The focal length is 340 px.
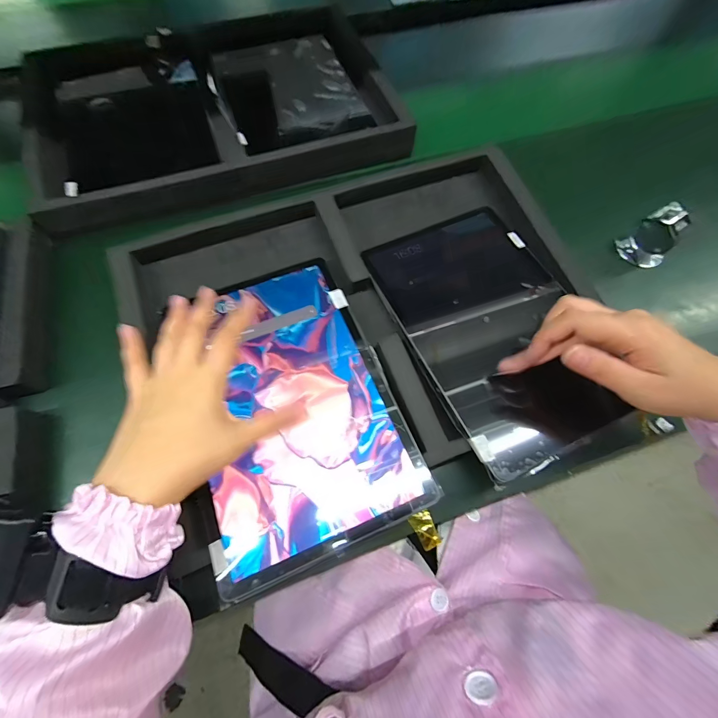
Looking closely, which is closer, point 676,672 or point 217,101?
point 676,672

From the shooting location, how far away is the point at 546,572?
1.295ft

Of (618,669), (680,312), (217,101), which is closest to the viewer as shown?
(618,669)

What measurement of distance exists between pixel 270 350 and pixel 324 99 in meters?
0.355

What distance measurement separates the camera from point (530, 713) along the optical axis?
19.6cm

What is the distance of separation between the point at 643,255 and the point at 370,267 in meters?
0.322

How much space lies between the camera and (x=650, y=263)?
0.399 m

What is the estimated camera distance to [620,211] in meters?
0.446

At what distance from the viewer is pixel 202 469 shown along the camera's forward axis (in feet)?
0.715

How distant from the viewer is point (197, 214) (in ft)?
1.205

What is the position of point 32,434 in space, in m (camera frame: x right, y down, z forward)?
(-0.275, 0.063, 0.289)

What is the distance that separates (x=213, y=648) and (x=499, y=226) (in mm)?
1153

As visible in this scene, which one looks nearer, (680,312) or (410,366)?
(410,366)

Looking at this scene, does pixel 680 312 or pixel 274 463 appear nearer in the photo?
pixel 274 463

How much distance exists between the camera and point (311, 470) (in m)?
0.265

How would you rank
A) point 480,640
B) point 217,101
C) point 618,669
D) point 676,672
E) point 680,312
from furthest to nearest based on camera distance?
point 217,101, point 680,312, point 480,640, point 618,669, point 676,672

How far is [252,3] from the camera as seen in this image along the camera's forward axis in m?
1.034

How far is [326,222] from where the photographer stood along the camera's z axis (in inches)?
13.73

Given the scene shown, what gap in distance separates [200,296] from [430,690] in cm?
32.5

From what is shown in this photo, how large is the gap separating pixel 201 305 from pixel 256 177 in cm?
17.9

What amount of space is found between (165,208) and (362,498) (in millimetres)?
344

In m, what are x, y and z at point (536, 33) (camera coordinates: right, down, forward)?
(0.786, -1.438, 1.517)

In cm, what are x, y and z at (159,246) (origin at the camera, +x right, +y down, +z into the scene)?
(-20.0, -11.3, 34.5)
